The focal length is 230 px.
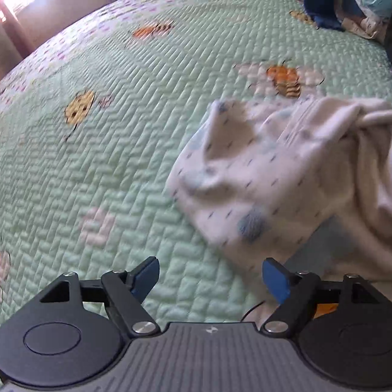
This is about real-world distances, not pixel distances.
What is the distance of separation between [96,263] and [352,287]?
0.225 meters

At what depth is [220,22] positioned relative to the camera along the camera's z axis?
41.4 cm

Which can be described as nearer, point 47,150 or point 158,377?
point 158,377

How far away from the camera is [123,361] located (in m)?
0.045

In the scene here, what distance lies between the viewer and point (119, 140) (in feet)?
0.932

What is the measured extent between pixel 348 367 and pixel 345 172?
0.163 meters

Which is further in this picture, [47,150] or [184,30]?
[184,30]

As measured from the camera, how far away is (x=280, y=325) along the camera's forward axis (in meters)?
0.058

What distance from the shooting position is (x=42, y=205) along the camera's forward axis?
0.883ft

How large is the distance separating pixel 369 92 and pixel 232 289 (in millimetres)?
350

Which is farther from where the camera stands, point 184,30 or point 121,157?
point 184,30

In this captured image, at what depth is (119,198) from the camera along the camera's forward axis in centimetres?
24.4

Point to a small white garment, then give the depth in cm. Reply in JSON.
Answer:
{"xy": [284, 180], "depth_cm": 15.5}

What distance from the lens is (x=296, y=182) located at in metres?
0.153

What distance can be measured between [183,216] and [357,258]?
17.0 cm

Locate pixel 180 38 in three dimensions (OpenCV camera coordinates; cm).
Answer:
(-4.0, -34.2, 40.2)

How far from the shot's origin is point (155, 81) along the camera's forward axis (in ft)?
1.096

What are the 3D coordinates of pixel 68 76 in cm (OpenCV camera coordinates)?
(-32.6, -30.5, 44.6)

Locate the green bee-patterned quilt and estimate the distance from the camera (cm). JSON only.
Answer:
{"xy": [87, 180], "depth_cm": 26.7}
